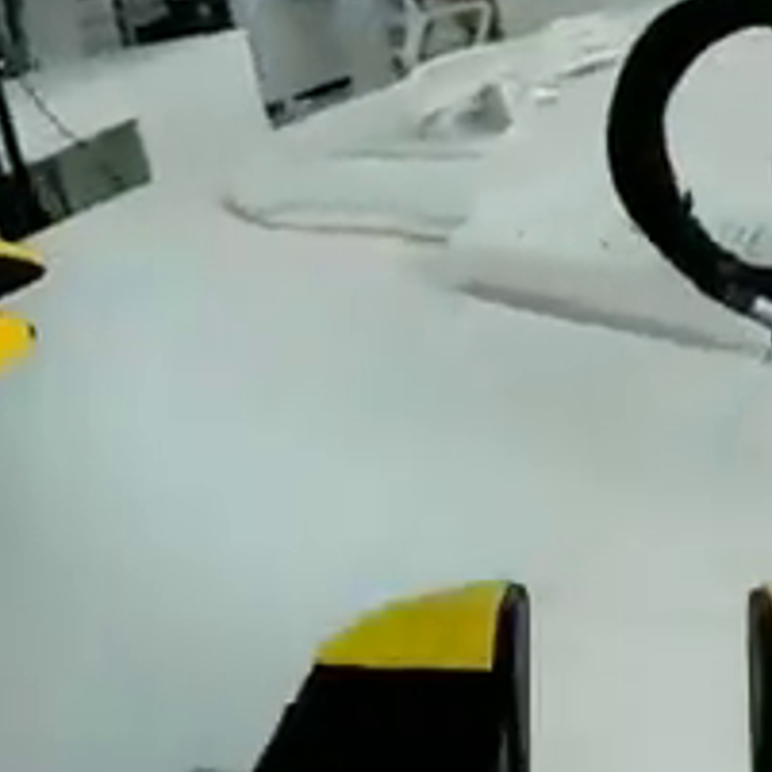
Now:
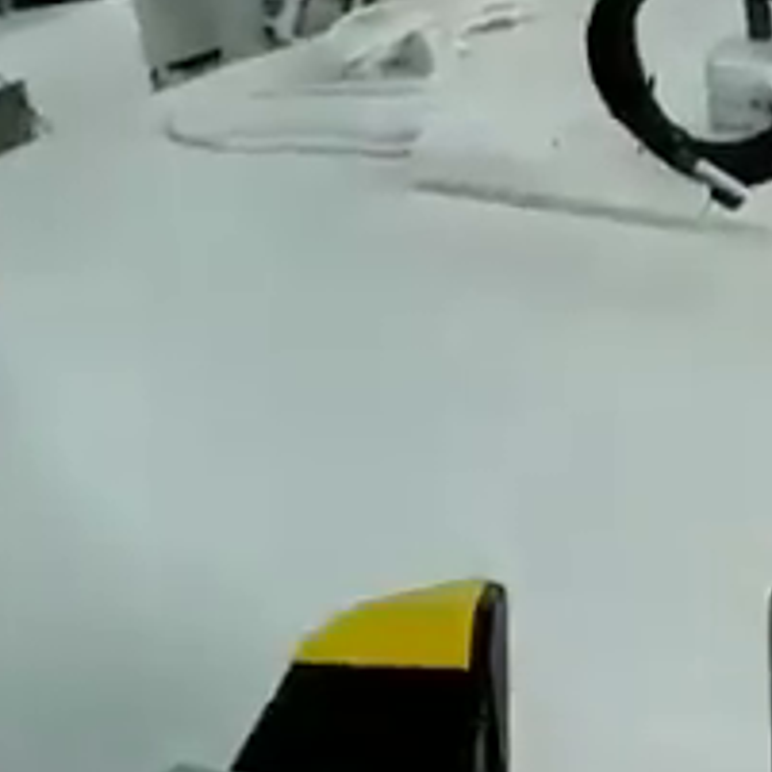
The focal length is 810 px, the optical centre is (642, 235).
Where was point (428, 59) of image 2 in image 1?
[506, 115]
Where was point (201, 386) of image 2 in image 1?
[180, 542]
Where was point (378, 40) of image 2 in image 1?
[454, 93]
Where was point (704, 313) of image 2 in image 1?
[757, 486]
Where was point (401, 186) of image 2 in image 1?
[445, 284]
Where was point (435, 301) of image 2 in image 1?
[445, 451]
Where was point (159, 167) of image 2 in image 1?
[210, 245]
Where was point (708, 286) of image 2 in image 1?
[769, 442]
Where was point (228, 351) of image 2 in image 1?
[216, 499]
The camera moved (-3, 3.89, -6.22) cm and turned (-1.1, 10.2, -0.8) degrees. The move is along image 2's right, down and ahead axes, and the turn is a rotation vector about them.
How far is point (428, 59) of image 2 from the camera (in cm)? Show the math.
Same point in image 1: (506, 115)
Lens distortion: too large to triangulate
Estimated depth: about 61.8 cm
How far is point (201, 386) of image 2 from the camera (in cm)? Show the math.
Same point in image 1: (180, 542)
Lens distortion: too large to triangulate
Estimated depth: about 24.6 cm
